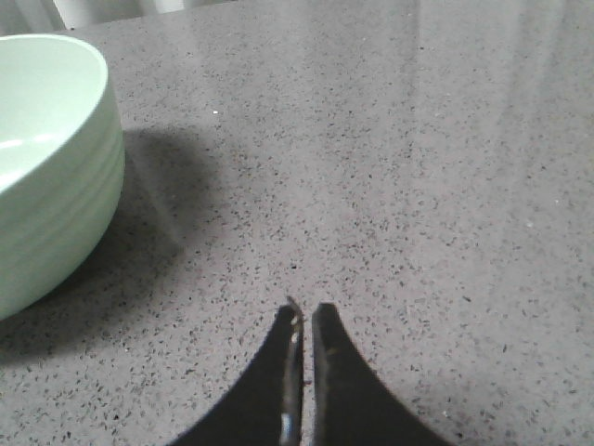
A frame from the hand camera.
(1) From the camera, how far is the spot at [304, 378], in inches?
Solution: 3.9 in
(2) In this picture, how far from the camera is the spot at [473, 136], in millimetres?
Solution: 311 mm
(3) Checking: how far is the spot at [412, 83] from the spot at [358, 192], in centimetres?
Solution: 13.6 cm
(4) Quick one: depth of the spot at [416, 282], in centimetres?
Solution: 23.2 cm
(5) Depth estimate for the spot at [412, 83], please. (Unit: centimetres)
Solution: 37.0 cm
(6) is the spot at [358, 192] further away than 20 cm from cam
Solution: yes
